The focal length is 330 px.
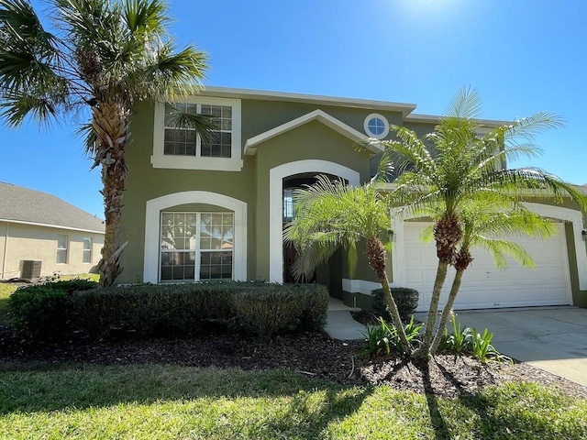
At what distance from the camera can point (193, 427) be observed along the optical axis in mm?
3586

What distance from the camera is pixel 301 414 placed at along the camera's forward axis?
3.93 meters

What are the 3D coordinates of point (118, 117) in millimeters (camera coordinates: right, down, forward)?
(-4679, -2738, 8883)

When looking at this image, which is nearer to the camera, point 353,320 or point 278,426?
point 278,426

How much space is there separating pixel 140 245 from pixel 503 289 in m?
12.0

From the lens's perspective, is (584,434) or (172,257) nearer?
(584,434)

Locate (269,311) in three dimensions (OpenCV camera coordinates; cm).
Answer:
(-50, 187, 681)

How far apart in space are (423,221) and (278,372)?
24.4ft

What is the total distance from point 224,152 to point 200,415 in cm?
904

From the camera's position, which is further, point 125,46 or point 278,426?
point 125,46

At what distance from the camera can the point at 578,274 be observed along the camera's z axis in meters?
11.1

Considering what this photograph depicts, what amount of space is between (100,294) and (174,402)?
387 cm

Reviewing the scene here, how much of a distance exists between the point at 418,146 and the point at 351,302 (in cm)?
695

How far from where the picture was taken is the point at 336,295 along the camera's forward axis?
13.0m

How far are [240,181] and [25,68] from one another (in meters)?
6.12

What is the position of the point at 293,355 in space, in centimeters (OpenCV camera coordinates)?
(1, 256, 628)

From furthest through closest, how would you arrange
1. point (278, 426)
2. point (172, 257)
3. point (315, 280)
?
1. point (315, 280)
2. point (172, 257)
3. point (278, 426)

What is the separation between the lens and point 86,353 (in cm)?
649

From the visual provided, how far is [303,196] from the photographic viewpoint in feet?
23.1

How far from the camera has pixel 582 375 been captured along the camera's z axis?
5469mm

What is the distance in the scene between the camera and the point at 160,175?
10906mm

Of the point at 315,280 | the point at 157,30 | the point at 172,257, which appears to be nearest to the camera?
the point at 157,30

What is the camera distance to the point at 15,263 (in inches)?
746
